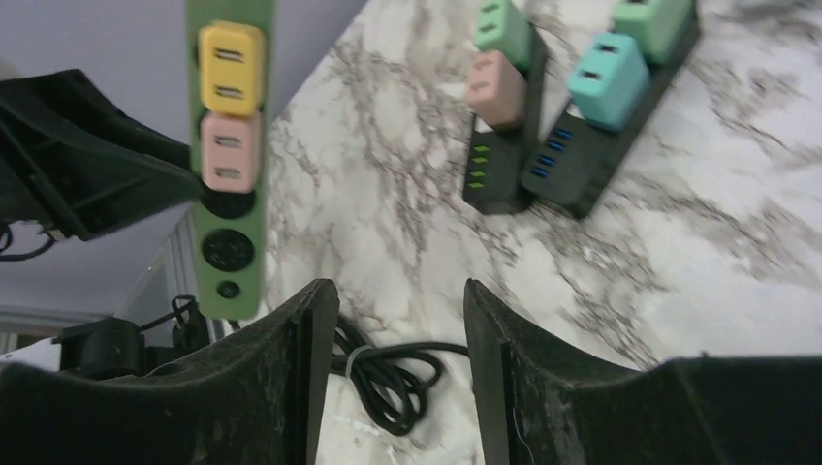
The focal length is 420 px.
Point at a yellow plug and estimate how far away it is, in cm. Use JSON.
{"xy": [232, 43], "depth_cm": 20.6}
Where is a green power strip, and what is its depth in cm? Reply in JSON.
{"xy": [230, 212], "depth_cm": 29.3}
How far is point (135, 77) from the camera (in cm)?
54.2
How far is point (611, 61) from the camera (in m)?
0.241
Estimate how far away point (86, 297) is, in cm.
73.9
